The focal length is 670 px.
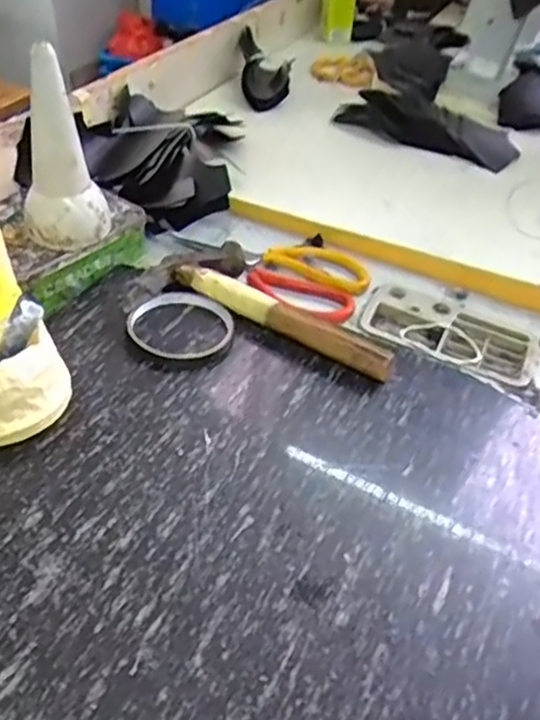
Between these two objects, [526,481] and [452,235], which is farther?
[452,235]

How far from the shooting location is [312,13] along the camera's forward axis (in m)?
1.282

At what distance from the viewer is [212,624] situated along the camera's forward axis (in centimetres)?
34.6

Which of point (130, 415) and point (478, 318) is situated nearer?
point (130, 415)

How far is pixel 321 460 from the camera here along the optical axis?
0.438m

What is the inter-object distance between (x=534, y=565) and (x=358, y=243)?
37.3 cm

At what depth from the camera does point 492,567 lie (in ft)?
1.293

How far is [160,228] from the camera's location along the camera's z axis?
686mm

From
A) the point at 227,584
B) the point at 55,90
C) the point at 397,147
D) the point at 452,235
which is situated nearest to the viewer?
the point at 227,584

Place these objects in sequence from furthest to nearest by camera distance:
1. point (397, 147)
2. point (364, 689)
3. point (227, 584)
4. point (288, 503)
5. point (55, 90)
point (397, 147), point (55, 90), point (288, 503), point (227, 584), point (364, 689)

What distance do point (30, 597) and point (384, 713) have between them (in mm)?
185

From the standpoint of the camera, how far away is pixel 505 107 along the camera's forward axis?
3.956 feet

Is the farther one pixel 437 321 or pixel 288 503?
pixel 437 321

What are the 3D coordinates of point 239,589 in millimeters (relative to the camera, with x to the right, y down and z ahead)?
(-16, 124, 364)

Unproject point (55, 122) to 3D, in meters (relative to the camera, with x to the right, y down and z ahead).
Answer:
(-0.162, -0.179, 0.504)

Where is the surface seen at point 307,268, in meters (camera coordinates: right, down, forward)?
(0.036, -0.088, 0.646)

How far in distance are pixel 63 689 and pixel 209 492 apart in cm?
13.4

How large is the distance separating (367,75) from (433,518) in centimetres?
90.7

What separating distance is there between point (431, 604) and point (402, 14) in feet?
4.757

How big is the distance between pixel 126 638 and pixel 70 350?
229 mm

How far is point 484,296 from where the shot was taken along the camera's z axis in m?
0.656

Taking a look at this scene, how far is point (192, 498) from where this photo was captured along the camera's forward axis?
0.404m

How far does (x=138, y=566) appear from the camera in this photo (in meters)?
0.366
